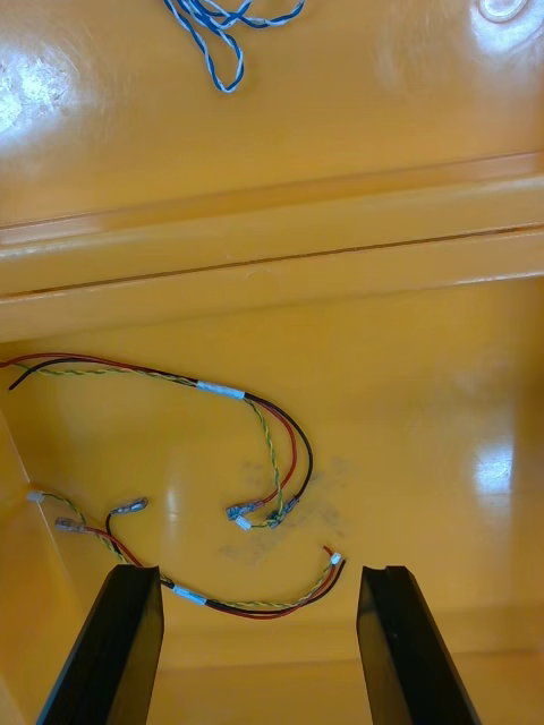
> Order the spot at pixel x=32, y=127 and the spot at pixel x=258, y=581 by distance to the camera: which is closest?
spot at pixel x=32, y=127
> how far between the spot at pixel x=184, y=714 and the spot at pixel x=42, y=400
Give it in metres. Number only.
0.225
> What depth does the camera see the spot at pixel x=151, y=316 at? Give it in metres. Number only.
0.146
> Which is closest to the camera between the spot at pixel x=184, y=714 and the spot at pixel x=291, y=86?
spot at pixel x=291, y=86
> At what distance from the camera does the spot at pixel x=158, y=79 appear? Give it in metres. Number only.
0.175
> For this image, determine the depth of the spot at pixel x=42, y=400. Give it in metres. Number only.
0.231
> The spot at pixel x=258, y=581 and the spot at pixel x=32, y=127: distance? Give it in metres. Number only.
0.267
